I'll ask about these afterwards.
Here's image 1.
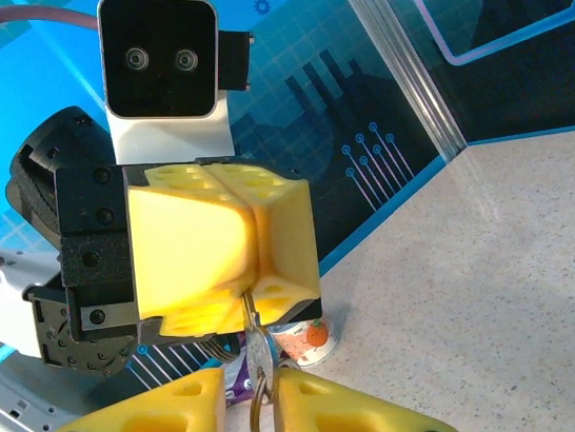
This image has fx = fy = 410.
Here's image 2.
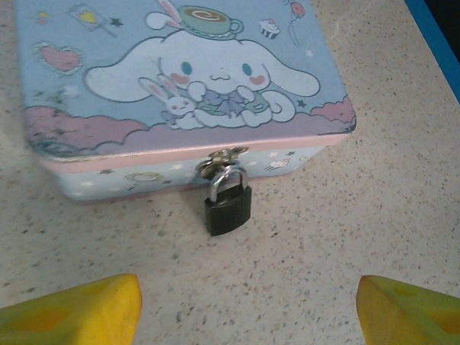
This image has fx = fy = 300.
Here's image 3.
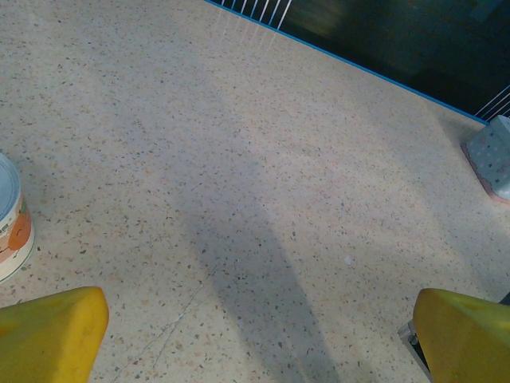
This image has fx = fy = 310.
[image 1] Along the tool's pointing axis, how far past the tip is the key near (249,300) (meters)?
0.011 meters.

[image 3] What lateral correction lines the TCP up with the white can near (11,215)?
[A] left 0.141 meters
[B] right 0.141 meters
A

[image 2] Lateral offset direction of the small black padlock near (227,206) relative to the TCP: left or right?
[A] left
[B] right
A

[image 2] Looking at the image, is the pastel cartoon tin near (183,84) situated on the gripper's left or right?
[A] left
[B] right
A

